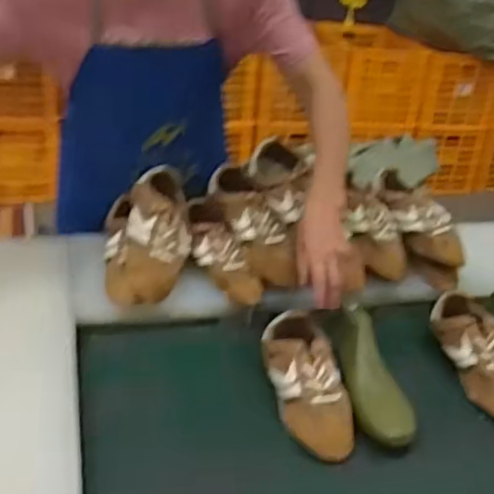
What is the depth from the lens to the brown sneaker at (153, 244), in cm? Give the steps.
Edges: (150, 169), (150, 304)
True size across the view ~ 22.2 cm
Size in the image = 304 - 169 = 135 px
Focal length ~ 690 px
Distance = focal length * true size / size in the image = 690 * 22.2 / 135 = 113.5 cm
